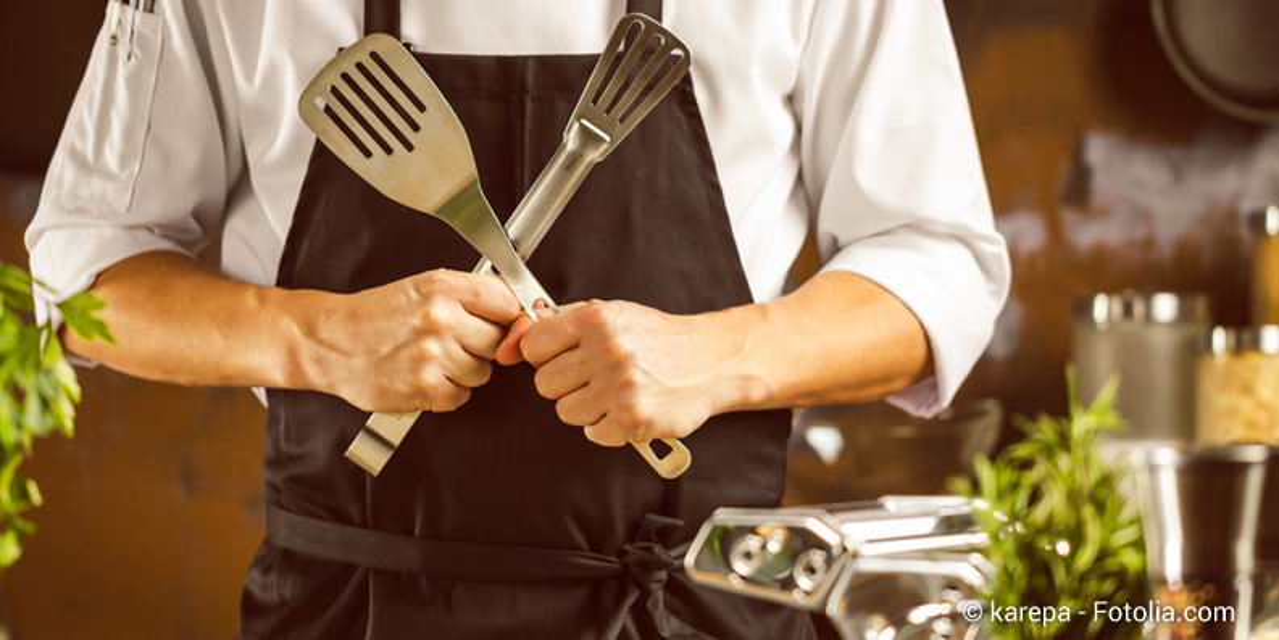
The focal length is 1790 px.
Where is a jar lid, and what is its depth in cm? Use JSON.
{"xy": [1142, 308], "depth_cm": 169.5}
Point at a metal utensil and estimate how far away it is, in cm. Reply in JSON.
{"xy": [570, 174], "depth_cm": 98.2}
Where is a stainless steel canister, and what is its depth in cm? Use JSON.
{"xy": [1144, 358], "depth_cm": 168.9}
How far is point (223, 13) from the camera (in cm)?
110.2
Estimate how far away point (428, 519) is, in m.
1.037
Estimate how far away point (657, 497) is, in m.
1.046
